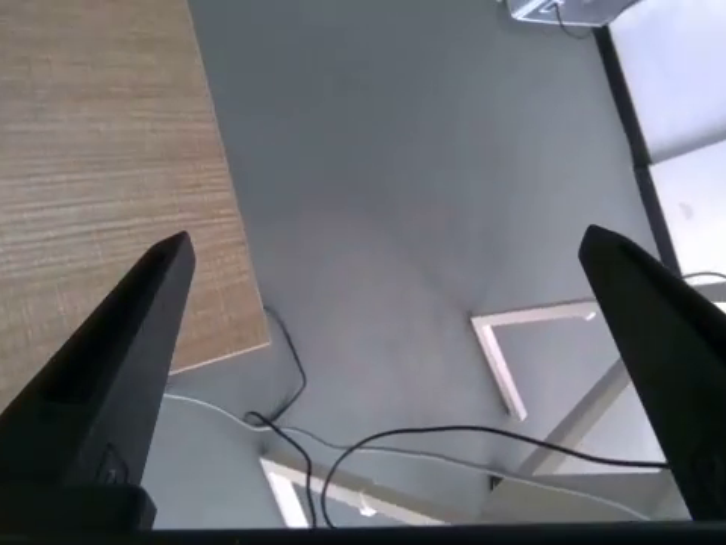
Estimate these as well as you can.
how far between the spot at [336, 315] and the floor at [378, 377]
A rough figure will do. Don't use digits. Nineteen centimetres
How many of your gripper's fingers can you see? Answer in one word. Two
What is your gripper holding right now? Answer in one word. Nothing
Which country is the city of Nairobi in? Kenya
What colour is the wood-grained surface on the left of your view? The wood-grained surface is light brown.
